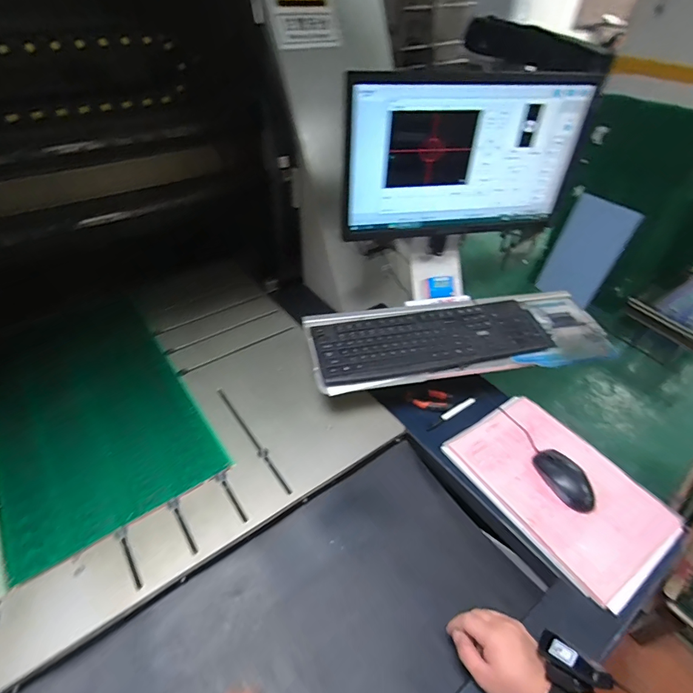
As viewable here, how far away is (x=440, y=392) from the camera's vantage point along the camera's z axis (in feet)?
2.75

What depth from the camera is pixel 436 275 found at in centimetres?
92.6

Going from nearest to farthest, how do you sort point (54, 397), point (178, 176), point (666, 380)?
point (54, 397), point (178, 176), point (666, 380)

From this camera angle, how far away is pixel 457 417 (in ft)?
2.64

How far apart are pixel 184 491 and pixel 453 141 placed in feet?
2.40

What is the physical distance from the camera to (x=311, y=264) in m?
1.07

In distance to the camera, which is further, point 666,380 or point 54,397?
point 666,380

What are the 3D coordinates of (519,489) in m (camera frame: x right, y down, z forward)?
(0.284, 0.235, 0.684)

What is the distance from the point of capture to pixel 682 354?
85.09 inches

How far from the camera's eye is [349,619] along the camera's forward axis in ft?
1.92

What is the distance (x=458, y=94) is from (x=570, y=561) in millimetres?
733

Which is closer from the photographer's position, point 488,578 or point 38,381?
point 488,578

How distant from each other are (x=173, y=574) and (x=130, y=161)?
0.93m

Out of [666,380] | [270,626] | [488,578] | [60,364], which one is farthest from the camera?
[666,380]

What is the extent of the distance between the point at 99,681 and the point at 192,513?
0.21 meters

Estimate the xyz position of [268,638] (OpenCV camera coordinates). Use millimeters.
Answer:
(-106, 397, 567)

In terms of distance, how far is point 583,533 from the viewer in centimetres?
63.3

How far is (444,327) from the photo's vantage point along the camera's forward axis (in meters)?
0.82

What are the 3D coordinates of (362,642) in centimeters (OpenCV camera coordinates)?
(2.2, 40.4, 56.9)

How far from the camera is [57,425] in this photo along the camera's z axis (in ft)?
2.47

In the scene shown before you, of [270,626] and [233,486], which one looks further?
[233,486]

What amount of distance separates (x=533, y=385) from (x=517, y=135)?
146.9cm

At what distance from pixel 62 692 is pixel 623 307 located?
2.53 meters
